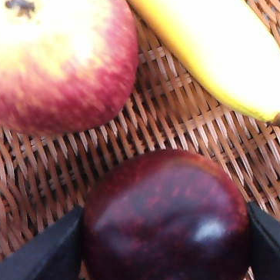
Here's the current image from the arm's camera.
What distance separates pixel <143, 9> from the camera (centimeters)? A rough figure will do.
15 cm

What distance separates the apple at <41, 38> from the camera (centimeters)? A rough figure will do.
12 cm

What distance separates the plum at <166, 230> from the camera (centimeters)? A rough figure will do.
10 cm

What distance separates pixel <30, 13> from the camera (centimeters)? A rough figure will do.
12 cm

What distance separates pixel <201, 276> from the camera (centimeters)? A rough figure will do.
9 cm

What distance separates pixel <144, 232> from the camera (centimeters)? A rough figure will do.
10 cm

